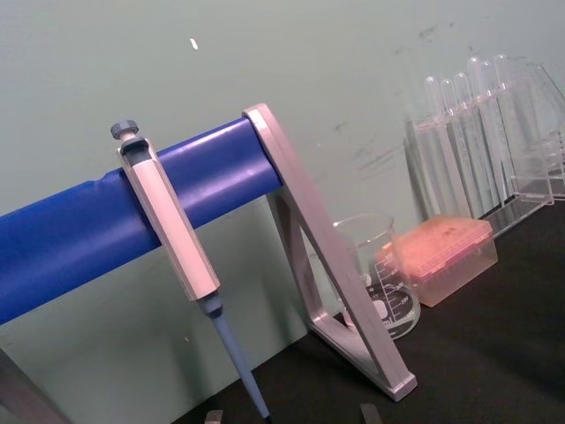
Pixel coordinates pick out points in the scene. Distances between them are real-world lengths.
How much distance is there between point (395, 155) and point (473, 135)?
150 millimetres

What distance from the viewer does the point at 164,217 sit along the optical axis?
0.234 meters

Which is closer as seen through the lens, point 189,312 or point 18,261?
point 18,261

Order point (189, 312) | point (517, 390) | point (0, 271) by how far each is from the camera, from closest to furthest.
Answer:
point (0, 271)
point (517, 390)
point (189, 312)

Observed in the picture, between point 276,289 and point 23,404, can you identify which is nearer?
point 23,404

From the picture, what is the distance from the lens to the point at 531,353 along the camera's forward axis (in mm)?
334

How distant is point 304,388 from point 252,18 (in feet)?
1.514

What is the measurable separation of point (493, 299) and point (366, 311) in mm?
198

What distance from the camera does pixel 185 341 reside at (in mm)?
442

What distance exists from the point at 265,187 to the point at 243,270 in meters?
0.207

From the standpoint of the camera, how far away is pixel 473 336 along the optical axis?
37.5 cm

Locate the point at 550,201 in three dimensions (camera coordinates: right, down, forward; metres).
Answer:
(0.437, -0.008, 0.565)

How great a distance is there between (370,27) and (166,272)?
44.8cm

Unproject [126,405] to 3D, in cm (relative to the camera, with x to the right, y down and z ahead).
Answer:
(-19.2, 24.2, 42.1)

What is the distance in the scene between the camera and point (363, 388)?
1.206ft

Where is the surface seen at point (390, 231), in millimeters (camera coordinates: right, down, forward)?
(125, 29, 407)

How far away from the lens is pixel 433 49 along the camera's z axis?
0.557m

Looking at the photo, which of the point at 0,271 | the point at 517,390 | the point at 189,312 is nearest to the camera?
the point at 0,271

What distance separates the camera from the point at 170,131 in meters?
0.423

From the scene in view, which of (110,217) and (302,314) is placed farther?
(302,314)

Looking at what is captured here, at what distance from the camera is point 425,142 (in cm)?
55.4

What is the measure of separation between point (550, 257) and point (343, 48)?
394 mm

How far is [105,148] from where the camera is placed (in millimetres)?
399
